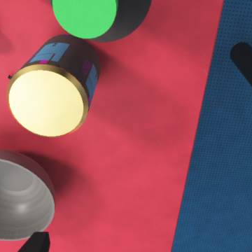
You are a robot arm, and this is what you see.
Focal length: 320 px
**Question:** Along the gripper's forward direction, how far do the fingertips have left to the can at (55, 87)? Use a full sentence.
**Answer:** The gripper's remaining advance to be level with the can at (55, 87) is 18.1 centimeters.

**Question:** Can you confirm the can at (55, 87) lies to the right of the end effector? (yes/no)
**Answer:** No

